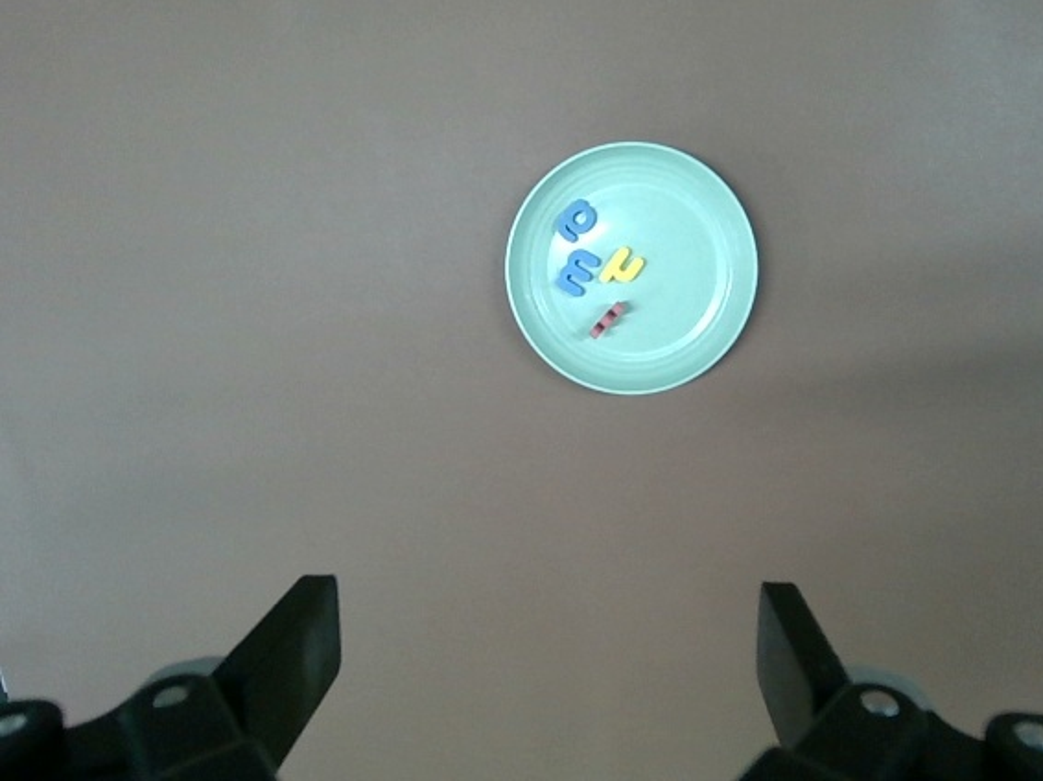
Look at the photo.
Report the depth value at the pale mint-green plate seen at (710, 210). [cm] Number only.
56.5

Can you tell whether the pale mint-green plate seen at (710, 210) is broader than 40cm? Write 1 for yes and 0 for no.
0

